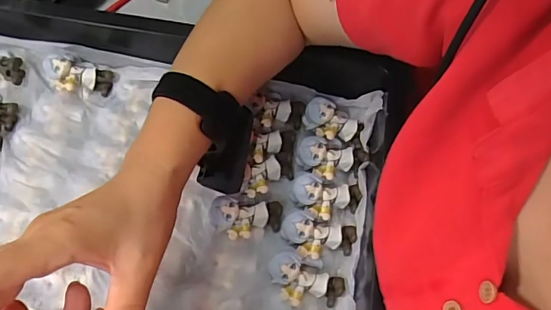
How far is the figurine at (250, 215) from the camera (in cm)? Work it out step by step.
Endpoints: (209, 215), (281, 223)
Real span: about 6.5 cm
Span in the image = sqrt((281 - 209)^2 + (223 - 215)^2) = 72 px
Focal length: about 460 px
Distance = focal length * real span / span in the image = 460 * 6.5 / 72 = 41.5 cm
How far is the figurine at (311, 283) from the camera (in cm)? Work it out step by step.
Endpoints: (270, 259), (341, 296)
Real span: about 6.6 cm
Span in the image = sqrt((341 - 270)^2 + (296 - 259)^2) = 80 px
Distance = focal length * real span / span in the image = 460 * 6.6 / 80 = 38.0 cm
